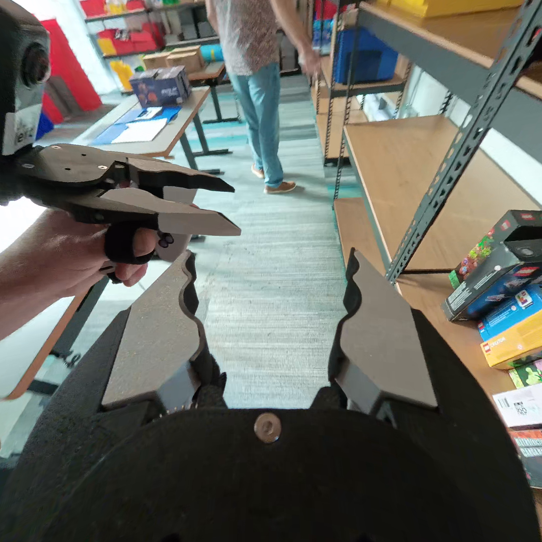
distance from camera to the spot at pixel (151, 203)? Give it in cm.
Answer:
Estimated at 17.0 centimetres.
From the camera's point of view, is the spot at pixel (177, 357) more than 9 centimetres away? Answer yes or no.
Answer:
no
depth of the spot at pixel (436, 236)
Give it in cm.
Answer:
Around 83.4 centimetres.
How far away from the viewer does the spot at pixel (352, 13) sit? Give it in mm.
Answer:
Depth: 1745 millimetres.
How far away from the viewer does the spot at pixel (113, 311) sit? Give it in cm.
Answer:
The spot at pixel (113, 311) sits about 157.8 centimetres away.
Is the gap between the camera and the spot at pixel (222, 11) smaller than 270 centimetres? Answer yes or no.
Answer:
yes
